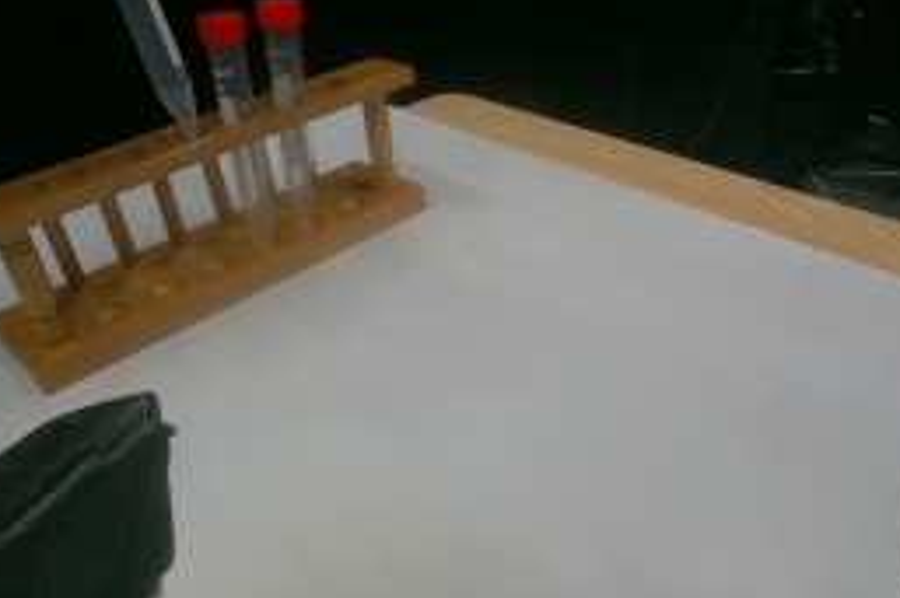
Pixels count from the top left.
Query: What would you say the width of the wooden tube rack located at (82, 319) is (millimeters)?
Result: The wooden tube rack located at (82, 319): about 87 millimeters.
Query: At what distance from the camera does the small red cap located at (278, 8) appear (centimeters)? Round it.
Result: 36 centimeters.
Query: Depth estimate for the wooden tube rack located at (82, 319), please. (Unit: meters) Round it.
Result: About 0.37 meters.
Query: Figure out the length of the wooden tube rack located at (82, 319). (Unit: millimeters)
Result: That's around 215 millimeters.
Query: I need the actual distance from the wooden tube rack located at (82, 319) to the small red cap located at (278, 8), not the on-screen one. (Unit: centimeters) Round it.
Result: 18 centimeters
